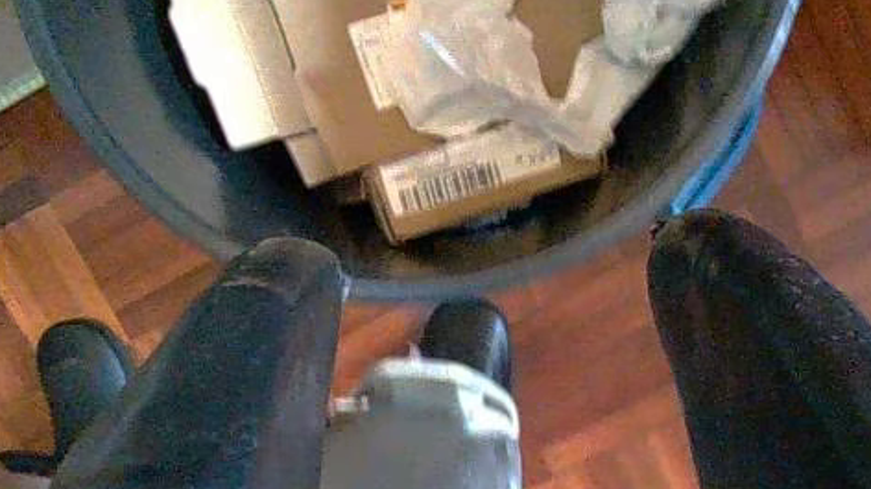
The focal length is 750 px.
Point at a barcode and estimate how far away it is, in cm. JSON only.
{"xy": [465, 176], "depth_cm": 33.3}
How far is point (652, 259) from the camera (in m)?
0.100
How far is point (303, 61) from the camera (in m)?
0.328
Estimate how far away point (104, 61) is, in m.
0.268
